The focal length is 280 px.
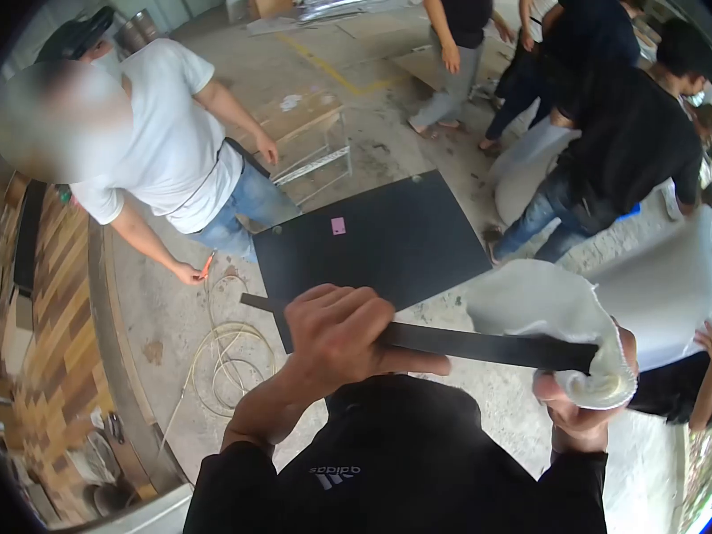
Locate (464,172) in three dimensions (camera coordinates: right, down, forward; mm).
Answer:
(688, -606, 1589)

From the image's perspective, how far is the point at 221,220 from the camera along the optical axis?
0.833m

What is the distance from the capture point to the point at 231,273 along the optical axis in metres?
1.521

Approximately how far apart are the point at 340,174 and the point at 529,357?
5.391 ft

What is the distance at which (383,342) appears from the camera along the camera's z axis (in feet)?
0.673

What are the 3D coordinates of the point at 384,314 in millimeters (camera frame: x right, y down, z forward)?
(20, 34, 195)

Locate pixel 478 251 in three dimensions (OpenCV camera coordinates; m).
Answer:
(0.405, -0.051, 0.845)

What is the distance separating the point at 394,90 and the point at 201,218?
5.910ft

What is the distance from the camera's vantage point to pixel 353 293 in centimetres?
21.8

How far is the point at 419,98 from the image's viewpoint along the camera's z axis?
1789 mm

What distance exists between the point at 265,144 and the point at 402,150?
1130 mm

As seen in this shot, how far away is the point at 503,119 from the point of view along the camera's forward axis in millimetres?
1433

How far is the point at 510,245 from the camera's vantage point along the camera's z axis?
1.206 metres

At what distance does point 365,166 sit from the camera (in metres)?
1.637

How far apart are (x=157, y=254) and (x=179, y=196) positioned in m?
0.217

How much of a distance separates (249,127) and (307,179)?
1.136m

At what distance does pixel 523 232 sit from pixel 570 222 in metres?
0.301

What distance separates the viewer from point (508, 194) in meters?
1.377
